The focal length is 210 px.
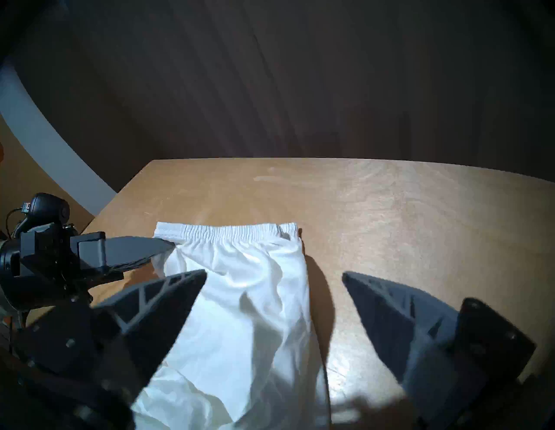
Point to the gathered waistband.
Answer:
(228, 233)

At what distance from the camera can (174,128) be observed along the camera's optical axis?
1.462 meters

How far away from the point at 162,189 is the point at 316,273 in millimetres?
368

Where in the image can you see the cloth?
[240, 300]

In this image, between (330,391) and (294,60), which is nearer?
(330,391)

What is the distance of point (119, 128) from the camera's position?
170.3 cm

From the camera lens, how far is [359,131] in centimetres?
79.7

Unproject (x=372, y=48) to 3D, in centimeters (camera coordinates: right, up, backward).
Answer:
(29.4, 49.2, -54.8)

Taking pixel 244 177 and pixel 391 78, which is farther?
pixel 391 78

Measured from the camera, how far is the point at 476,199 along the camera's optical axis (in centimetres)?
14.3

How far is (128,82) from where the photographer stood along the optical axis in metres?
1.299

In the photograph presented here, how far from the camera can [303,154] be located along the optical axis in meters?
1.037

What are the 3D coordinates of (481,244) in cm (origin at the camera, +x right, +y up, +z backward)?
(14.6, -2.2, -12.3)

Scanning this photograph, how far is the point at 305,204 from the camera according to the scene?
22.0cm

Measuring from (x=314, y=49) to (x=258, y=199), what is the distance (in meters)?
0.662

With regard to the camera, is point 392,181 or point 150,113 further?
point 150,113

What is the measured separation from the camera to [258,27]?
651 millimetres

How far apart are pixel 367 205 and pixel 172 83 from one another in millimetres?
1343

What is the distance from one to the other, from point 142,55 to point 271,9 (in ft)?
2.945
